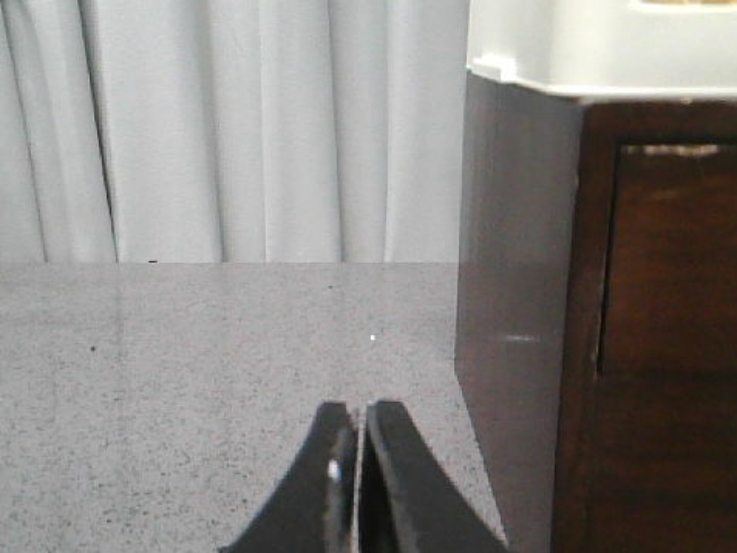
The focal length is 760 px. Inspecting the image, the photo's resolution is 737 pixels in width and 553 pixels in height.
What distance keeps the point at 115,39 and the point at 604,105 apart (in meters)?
0.588

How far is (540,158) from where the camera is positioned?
293 mm

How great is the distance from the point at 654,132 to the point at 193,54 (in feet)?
1.862

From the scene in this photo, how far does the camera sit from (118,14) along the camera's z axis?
2.303 ft

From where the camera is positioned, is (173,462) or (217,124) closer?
(173,462)

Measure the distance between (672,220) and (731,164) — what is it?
2.5cm

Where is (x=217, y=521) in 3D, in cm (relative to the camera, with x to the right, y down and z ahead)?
(-7.5, 12.1, 38.3)

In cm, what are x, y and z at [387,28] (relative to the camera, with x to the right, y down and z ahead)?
(1.8, -23.8, 72.3)

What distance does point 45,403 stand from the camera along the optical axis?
1.644ft

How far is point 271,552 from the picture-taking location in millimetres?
74

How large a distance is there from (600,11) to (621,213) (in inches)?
2.58

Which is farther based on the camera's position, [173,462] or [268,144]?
[268,144]

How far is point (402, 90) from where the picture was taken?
28.92 inches

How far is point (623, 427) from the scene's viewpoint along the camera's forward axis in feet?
0.901

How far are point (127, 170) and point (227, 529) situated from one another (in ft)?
1.541

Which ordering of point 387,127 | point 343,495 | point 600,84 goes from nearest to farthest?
point 343,495 → point 600,84 → point 387,127

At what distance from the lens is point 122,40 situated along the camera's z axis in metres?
0.710

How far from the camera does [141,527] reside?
380 millimetres

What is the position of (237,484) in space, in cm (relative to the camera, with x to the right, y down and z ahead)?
(-7.0, 11.1, 41.3)

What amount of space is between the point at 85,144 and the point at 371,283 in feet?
1.031

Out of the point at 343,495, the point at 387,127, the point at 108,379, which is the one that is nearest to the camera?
the point at 343,495

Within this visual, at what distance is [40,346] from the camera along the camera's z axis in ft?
1.939

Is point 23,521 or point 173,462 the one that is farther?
point 173,462
